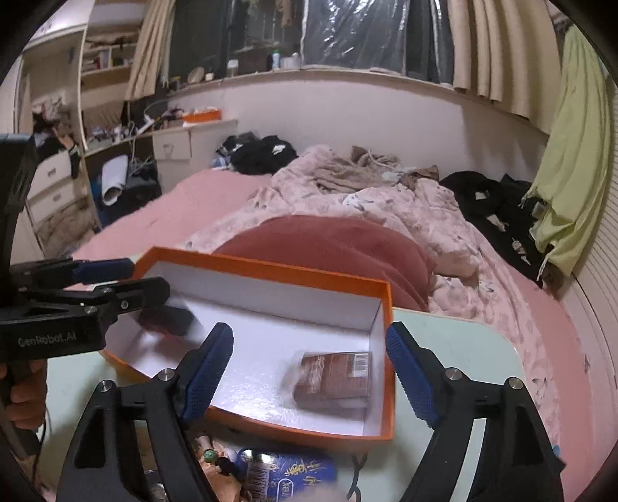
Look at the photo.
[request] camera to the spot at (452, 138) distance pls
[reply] About 89.0cm.
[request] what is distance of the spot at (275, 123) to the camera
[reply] About 120.1cm.
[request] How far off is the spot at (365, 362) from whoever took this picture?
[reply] About 16.0cm.
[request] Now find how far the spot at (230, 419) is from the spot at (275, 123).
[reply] About 142.0cm.
